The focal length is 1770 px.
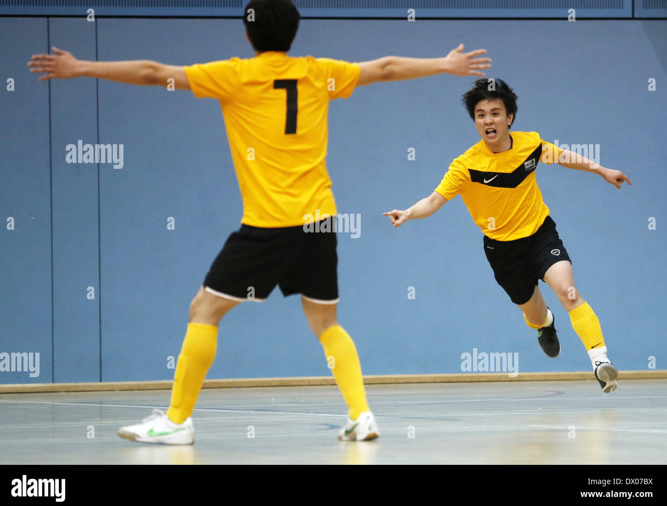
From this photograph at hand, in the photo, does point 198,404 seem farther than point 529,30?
No

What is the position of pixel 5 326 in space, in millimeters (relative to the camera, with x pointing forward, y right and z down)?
(14772, -2739, 612)

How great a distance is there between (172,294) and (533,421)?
22.9 feet

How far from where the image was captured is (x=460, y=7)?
1564cm

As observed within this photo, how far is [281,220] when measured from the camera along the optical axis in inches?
264

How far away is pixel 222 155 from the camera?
15255 millimetres

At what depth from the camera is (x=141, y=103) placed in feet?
49.6

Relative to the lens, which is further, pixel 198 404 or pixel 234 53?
pixel 234 53

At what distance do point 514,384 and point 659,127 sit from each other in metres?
2.94

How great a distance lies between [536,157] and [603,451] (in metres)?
4.34

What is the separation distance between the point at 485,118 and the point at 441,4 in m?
5.74

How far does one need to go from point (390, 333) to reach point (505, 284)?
15.3 feet

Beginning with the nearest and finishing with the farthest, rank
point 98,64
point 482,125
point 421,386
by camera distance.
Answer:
point 98,64 < point 482,125 < point 421,386

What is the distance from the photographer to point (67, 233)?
14.9m

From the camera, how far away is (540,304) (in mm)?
11104

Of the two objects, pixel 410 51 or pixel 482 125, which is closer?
pixel 482 125

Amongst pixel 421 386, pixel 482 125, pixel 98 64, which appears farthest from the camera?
pixel 421 386

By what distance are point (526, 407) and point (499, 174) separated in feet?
4.45

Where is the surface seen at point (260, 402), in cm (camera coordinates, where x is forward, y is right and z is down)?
(1186, -49, 100)

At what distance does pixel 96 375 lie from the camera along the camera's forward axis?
1492 cm

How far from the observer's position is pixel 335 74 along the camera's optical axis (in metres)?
6.98

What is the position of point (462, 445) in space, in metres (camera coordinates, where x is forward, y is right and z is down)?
(6.71, 0.49, 0.73)

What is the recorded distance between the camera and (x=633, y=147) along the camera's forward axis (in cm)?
1585
